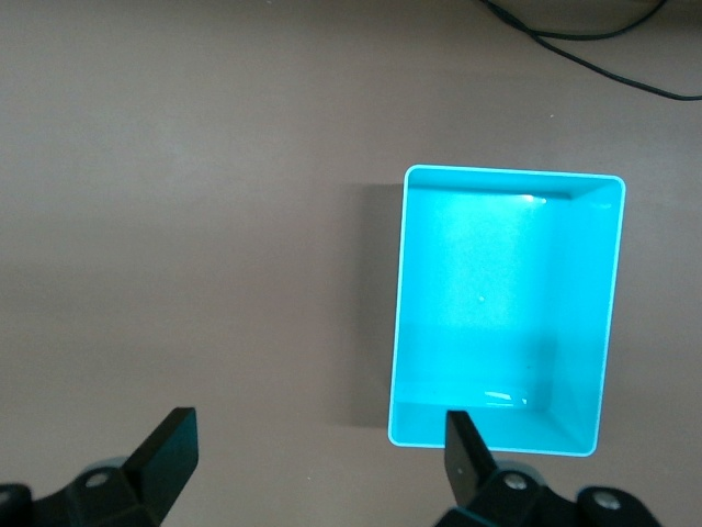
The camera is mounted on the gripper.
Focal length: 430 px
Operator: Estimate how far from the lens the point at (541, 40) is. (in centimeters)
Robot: Depth: 53.9 cm.
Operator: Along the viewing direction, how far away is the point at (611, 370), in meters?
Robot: Depth: 0.577 m.
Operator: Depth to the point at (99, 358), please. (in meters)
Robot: I'd estimate 0.595 m.
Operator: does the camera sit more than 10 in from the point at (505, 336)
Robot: Yes.
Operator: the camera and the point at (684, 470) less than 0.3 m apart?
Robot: No.
